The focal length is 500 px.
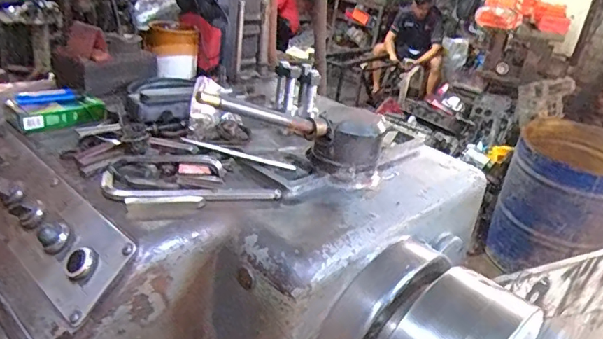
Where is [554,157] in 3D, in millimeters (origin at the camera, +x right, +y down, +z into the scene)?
(1299, -63, 2574)

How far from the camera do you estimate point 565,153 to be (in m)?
2.61

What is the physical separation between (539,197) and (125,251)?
2.51 metres

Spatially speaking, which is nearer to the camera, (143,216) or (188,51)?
(143,216)

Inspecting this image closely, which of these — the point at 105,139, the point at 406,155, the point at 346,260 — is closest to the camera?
the point at 346,260

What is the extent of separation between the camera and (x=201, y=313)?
52.3cm

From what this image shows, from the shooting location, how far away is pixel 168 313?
48.1 centimetres

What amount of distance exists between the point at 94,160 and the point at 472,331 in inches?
16.31

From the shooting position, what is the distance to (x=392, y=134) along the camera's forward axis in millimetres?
735

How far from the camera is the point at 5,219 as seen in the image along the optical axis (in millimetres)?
511

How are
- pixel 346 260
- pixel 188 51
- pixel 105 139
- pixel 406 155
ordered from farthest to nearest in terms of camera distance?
pixel 188 51, pixel 406 155, pixel 105 139, pixel 346 260

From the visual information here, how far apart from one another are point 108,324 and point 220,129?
275mm

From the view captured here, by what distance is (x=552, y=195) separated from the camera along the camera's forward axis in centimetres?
248.3

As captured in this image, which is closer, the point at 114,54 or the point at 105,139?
the point at 105,139

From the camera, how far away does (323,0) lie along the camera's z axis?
1.10 meters

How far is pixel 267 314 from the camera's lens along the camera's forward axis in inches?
18.36

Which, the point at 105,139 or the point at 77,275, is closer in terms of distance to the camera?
the point at 77,275

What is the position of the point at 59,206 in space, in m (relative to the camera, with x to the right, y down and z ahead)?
(-0.239, 0.037, 0.495)

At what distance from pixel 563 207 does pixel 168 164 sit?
7.785 ft

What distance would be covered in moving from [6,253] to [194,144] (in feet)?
0.72

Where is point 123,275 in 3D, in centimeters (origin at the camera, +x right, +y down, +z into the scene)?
(-15.3, 9.1, 43.0)

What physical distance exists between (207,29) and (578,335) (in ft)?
3.40

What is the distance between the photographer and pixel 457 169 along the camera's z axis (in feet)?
2.24
